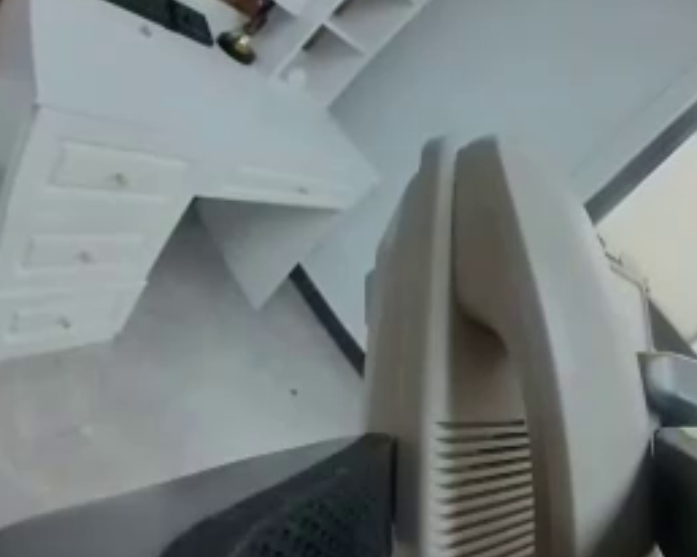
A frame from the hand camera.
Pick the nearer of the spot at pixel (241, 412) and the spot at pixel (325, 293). the spot at pixel (241, 412)
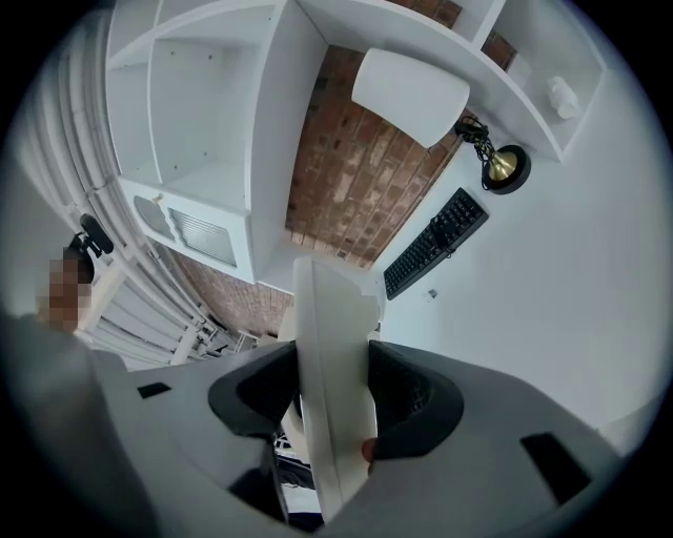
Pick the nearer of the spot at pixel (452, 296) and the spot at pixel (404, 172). the spot at pixel (452, 296)
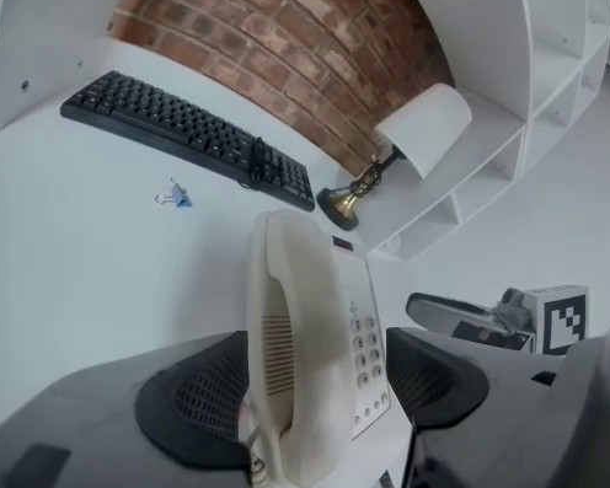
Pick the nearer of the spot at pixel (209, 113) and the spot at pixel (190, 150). the spot at pixel (190, 150)
